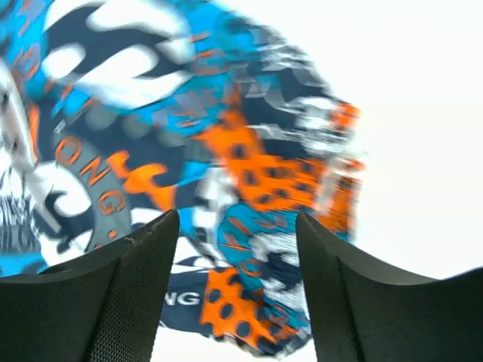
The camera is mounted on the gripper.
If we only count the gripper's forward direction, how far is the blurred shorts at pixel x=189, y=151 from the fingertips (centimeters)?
About 8.8 cm, forward only.
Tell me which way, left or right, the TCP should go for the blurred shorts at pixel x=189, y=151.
I'd say left.
